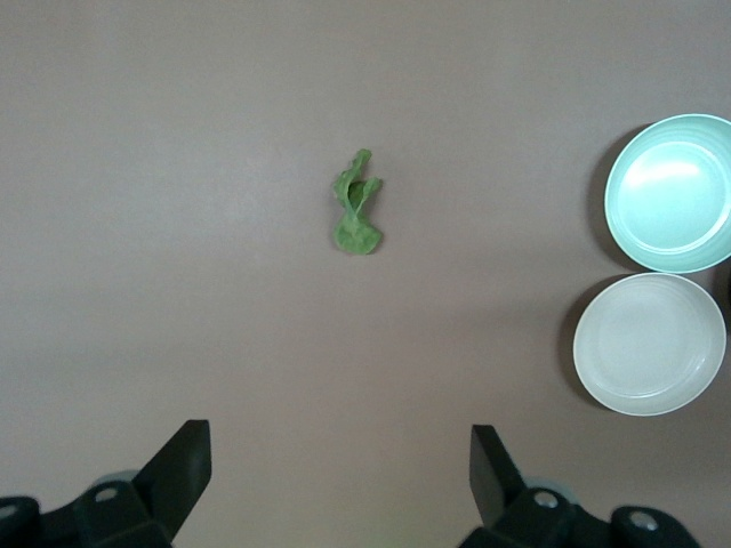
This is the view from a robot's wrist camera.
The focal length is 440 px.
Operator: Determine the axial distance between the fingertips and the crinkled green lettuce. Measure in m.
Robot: 0.411
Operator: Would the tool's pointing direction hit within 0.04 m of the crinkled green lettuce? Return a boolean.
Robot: False
